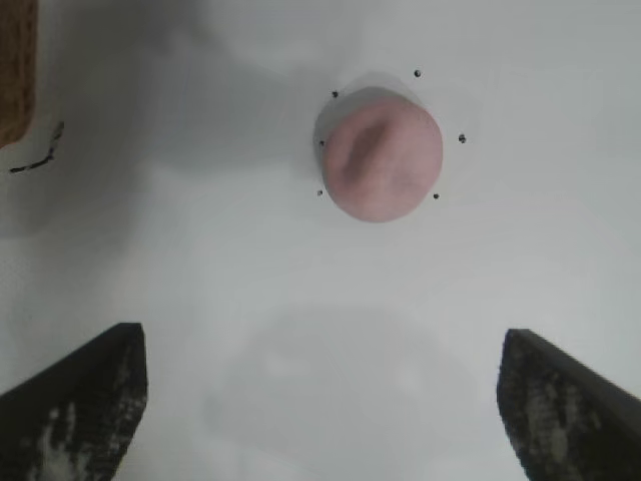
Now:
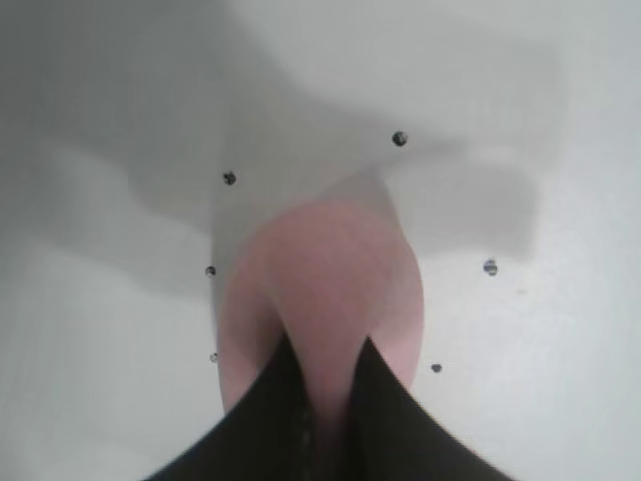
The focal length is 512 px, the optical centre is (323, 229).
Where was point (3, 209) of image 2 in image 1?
[221, 108]
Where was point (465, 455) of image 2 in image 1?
on the gripper
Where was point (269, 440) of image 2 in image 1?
on the gripper
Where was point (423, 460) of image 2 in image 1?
on the gripper
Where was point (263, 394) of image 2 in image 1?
on the gripper
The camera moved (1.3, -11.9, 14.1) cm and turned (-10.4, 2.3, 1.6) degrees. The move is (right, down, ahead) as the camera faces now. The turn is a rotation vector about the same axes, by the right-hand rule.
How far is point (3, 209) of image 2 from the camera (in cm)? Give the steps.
In image 1: (221, 108)
Lens distortion: small
With the camera's turn undone = (221, 108) rotated by (10.4, -2.3, -1.6) degrees = (187, 6)
Disparity in y = 6 - 209 = -203 px
Pixels from centre = 6 - 229 = -223 px
Depth = (focal length * move down - pixels from centre * move ahead) / disparity = (512 * (-11.9) - (-223) * 14.1) / (-203) = (-6092.8 - (-3144.3)) / (-203) = -2948.5 / (-203) = 14.5 cm
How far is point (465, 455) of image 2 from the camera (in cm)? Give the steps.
In image 1: it moves with the camera, so can't triangulate
Depth: about 7.1 cm
